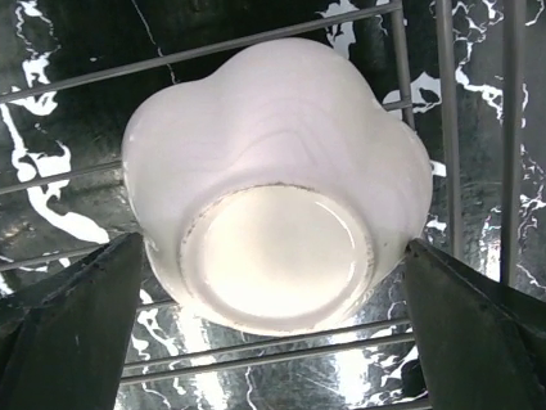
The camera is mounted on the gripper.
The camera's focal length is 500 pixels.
How far does the white bowl at [274, 206] lie from the point of view of this shot (cm)? About 12.4 cm.
How far does the spot at pixel [61, 333] lie from the point of view of this shot (cm)? About 9.5 cm.
How far does the spot at pixel [478, 179] lie from the point of view of this shot (cm)? About 19.4 cm.
How far does the spot at pixel [239, 258] lie from the point of view of this shot (cm)? About 13.2 cm.
How far does the spot at pixel [510, 122] lie from the point of view of this shot (cm)? About 18.1 cm.
How far does the spot at pixel [210, 115] lie from the point of view of this shot (cm)? About 13.6 cm.
Please estimate how far the white bowl at [274, 206] lies from the spot at pixel [281, 31]. Give it in cm. That's roughly 6.9 cm.
How far apart, point to point, are the spot at pixel [510, 122] and the spot at pixel [478, 179] (cm)? Around 2.5 cm, point to point.
